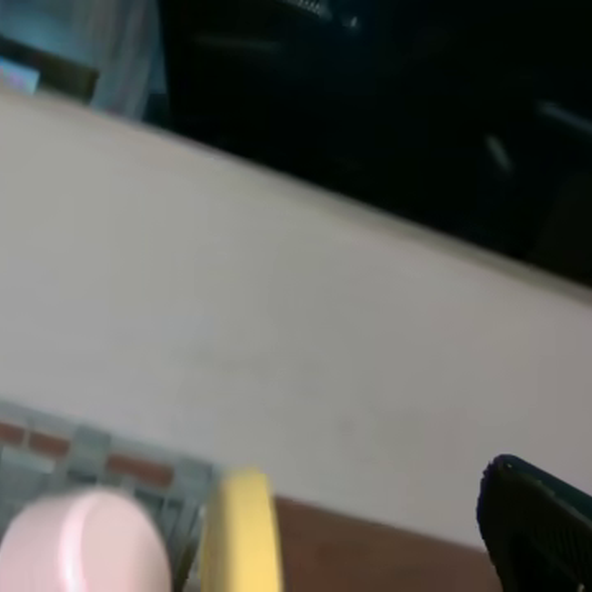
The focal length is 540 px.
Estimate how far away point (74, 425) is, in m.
0.474
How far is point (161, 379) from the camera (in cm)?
65.0
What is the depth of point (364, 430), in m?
0.689
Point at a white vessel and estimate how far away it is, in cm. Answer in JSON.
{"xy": [84, 548], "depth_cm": 30.8}
